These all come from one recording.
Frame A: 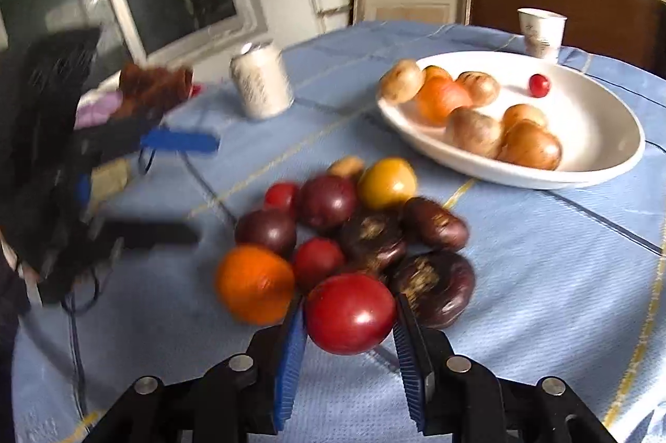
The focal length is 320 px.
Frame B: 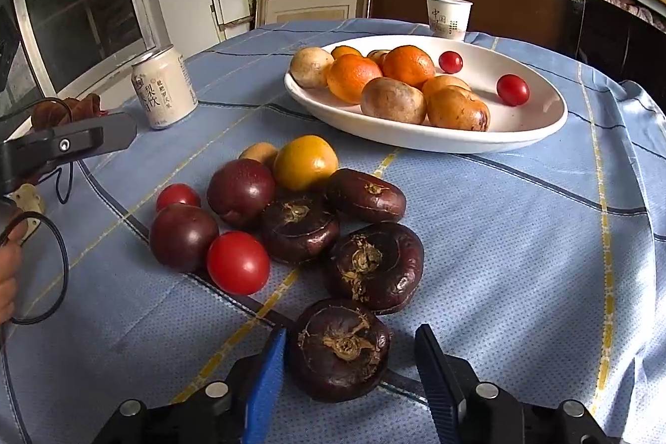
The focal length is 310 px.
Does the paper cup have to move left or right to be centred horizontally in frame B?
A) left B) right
A) left
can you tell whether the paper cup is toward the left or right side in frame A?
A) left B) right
B) right
